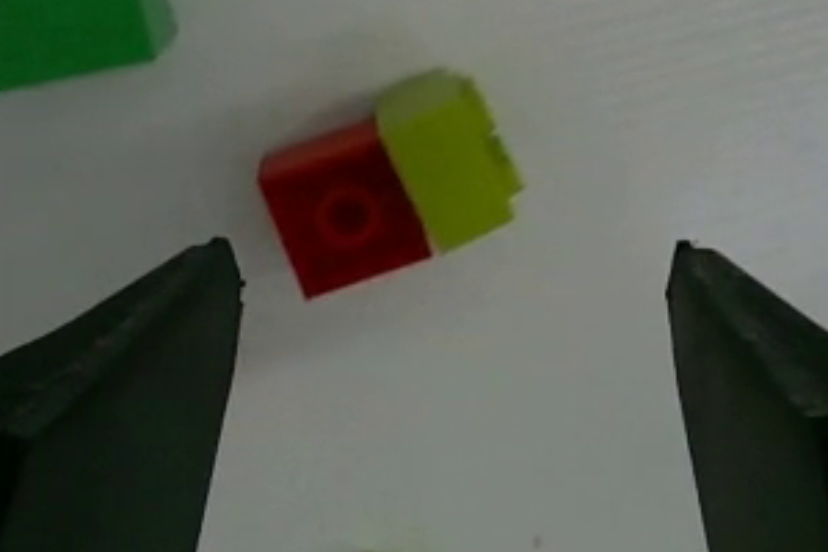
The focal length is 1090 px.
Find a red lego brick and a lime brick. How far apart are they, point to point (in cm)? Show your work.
Red lego brick: pixel (351, 230), depth: about 24.5 cm
Lime brick: pixel (437, 122), depth: about 23.4 cm
Gap across the image: about 3.1 cm
Depth gap = 24.5 - 23.4 = 1.1 cm
Straight-line distance = sqrt(gap across the image^2 + depth gap^2) = sqrt(3.1^2 + 1.1^2) = 3.3 cm
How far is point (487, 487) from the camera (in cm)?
29.4
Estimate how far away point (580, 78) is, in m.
0.27
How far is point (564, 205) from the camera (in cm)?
27.4
